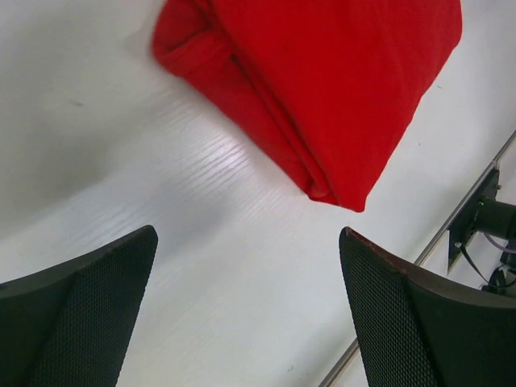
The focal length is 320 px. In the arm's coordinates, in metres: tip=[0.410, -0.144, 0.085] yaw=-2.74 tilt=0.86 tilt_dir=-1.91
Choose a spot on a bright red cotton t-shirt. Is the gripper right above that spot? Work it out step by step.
Bright red cotton t-shirt: at (339, 81)
Where the gripper would land: (179, 197)
Gap right in the picture ≈ 0.099 m
Gap up in the picture ≈ 0.073 m
Picture right, in the arm's axes = (cos(yaw), sin(yaw)) = (cos(-2.74), sin(-2.74)) = (-0.920, -0.391)
Picture up, in the arm's axes = (-sin(yaw), cos(yaw)) = (0.391, -0.920)
Move = gap right · picture right + gap up · picture up = 0.099 · (-0.920, -0.391) + 0.073 · (0.391, -0.920) = (-0.063, -0.106) m
Goal = tip + move = (0.410, -0.144) + (-0.063, -0.106) = (0.347, -0.250) m
Length of the move = √((-0.063)² + (-0.106)²) = 0.123 m
Lined up (within 0.02 m)? 0.123 ≥ 0.02, so no
